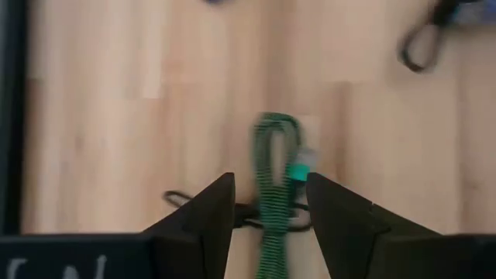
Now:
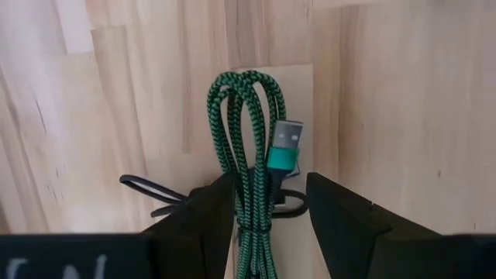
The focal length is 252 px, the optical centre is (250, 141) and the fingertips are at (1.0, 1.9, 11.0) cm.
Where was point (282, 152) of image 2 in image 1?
[299, 167]
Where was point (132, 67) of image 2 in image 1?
[189, 112]
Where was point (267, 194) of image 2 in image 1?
[286, 201]
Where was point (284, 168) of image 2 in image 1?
[299, 179]
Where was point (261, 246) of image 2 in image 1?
[276, 249]
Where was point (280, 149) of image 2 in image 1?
[298, 164]
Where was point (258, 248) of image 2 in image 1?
[274, 251]
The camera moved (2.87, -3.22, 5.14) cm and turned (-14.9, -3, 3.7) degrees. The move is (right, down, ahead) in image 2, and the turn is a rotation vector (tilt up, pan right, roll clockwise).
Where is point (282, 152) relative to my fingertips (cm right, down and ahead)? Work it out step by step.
In image 1: (299, 167)
Lens distortion: small
Corrected for the turn = (299, 167) rotated by (14.9, 3, -3.7) degrees = (313, 97)
Shift in y = 97 − 152 = -55 px
Pixels from centre = 97 − 141 = -44 px
Depth = (focal length × move down − pixels from centre × move ahead) / shift = (252 × (-3.22) − (-44) × 5.14) / (-55) = (-811.44 − (-226.16)) / (-55) = -585.28 / (-55) = 10.6 cm
Right of the camera = (x − centre x) × depth / focal length = (282 − 250) × 10.6 / 252 = 1.3 cm
Down from the camera = (y − centre y) × depth / focal length = (152 − 141) × 10.6 / 252 = 0.5 cm
Offset = (right, down, depth) − fingertips = (1.3, 0.5, 10.6) − (1.0, 1.9, 11.0) = (0.3, -1.4, -0.4) cm
If I closed now, would that point be between the fingertips? maybe
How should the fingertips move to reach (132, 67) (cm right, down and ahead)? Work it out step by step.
In image 1: (189, 112)
Lens distortion: small
Corrected for the turn = (189, 112) rotated by (14.9, 3, -3.7) degrees = (195, 47)
Shift in x = 195 − 132 = 63 px
Pixels from centre = 195 − 250 = -55 px
Depth = (focal length × move right − pixels from centre × move ahead) / shift = (252 × 2.87 − (-55) × 5.14) / 63 = (723.24 − (-282.7)) / 63 = 1005.94 / 63 = 16.0 cm
Right of the camera = (x − centre x) × depth / focal length = (132 − 250) × 16.0 / 252 = -7.5 cm
Down from the camera = (y − centre y) × depth / focal length = (67 − 141) × 16.0 / 252 = -4.7 cm
Offset = (right, down, depth) − fingertips = (-7.5, -4.7, 16.0) − (1.0, 1.9, 11.0) = (-8.5, -6.6, 5.0) cm
If I closed now, would that point be between the fingertips? no
